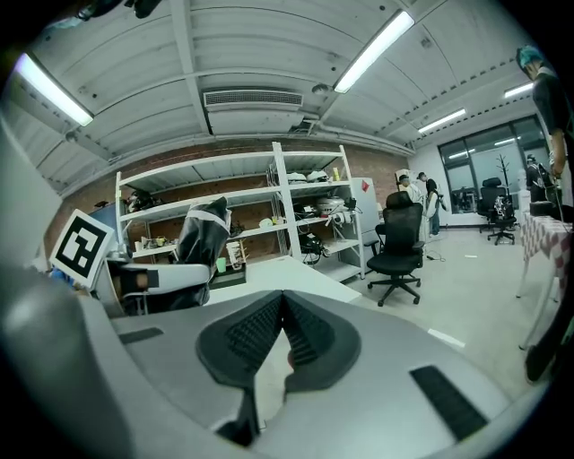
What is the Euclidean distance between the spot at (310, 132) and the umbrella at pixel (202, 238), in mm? 2555 millimeters
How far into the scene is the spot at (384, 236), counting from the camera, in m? 1.960 meters
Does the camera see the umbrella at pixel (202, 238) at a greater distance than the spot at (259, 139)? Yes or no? no
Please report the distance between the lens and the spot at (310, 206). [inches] 65.1 inches
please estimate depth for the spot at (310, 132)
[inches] 80.6 inches
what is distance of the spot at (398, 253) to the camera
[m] 1.309 meters
